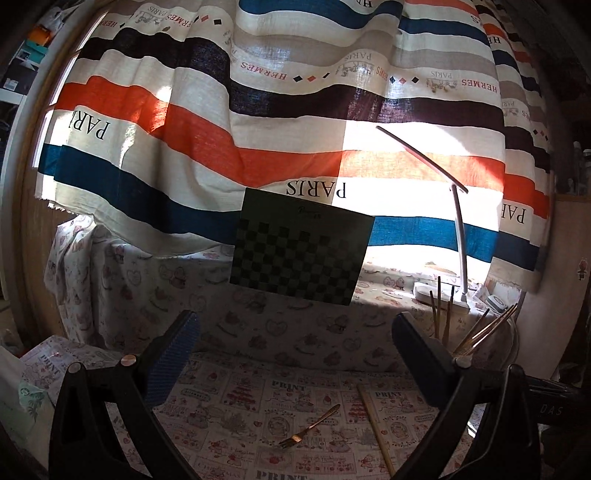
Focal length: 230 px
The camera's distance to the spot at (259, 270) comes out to 30.0 centimeters.
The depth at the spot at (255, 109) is 33.3 centimeters.
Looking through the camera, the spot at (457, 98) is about 31.4 centimeters away.
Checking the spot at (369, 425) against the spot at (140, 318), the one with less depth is the spot at (369, 425).
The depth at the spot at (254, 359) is 35.1 centimeters.
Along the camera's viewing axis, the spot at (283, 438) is 20.2 centimeters out.
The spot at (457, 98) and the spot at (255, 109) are 42.9 centimeters apart.
